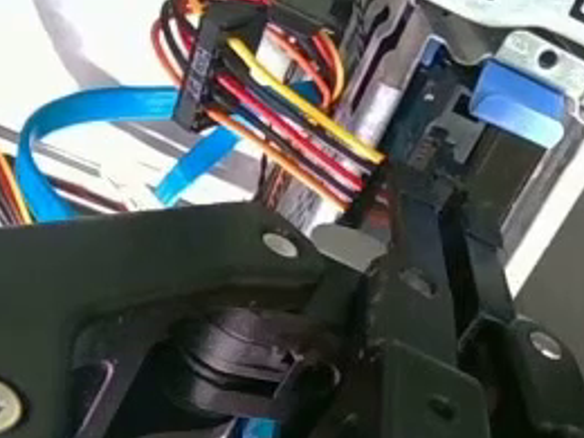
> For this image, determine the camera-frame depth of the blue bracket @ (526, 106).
Close to 155 millimetres.
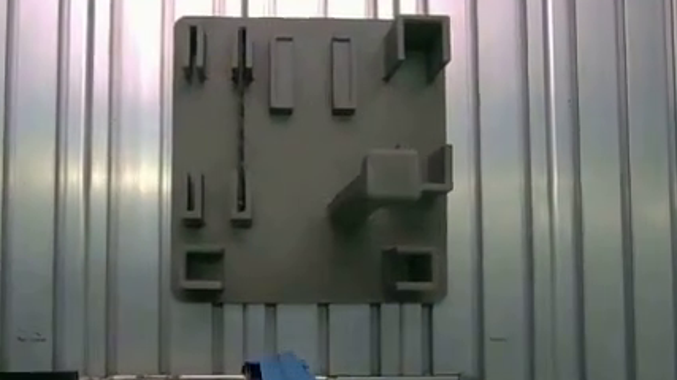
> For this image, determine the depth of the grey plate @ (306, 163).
Close to 475 millimetres.
